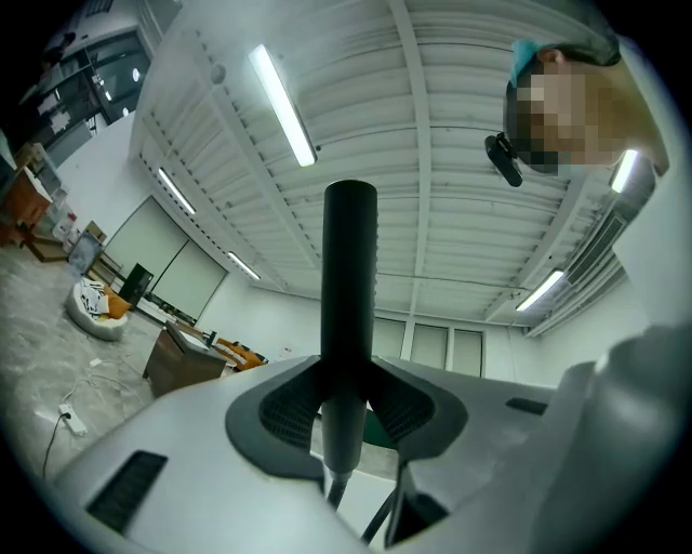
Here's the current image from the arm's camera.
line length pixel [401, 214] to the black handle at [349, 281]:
2.15 m
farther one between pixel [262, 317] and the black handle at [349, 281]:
pixel [262, 317]
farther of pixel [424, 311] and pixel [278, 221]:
pixel [424, 311]
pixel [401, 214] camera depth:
1.96 m
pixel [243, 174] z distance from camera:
2.02 m
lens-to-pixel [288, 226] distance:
2.46 m
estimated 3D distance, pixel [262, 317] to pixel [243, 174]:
4.19 m
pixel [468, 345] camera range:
3.15 m
